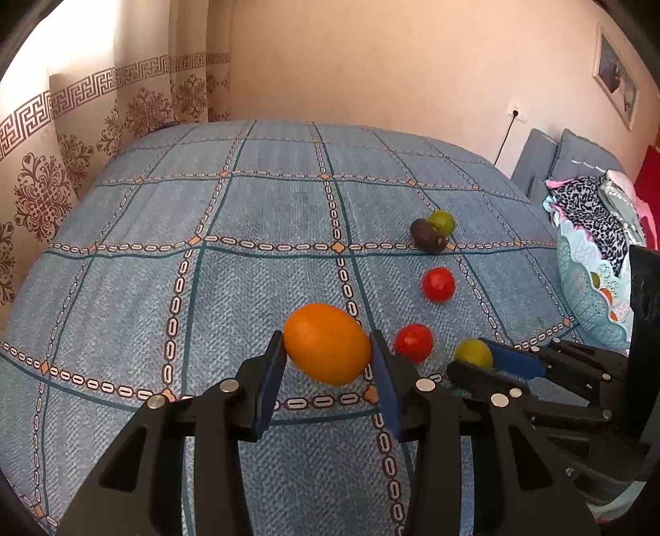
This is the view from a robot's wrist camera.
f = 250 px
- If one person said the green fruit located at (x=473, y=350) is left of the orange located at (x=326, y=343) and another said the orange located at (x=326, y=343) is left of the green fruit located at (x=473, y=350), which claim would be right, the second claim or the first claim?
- the second claim
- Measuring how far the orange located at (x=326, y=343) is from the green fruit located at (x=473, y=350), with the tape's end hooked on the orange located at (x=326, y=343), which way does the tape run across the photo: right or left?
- right
